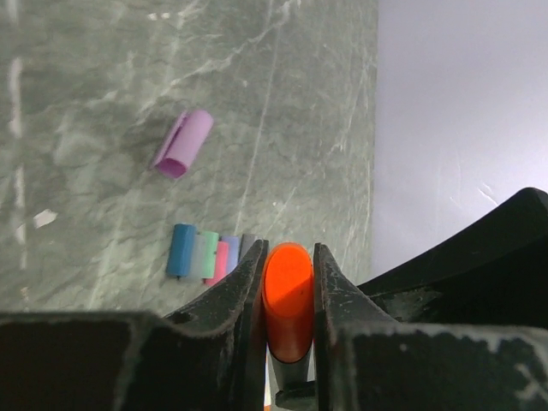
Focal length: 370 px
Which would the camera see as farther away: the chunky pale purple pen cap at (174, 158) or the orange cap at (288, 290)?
chunky pale purple pen cap
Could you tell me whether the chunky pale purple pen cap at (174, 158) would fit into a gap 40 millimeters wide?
Yes.
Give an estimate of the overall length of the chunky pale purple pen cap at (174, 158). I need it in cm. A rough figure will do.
4
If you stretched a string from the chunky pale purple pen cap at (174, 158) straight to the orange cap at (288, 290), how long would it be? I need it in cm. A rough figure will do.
12
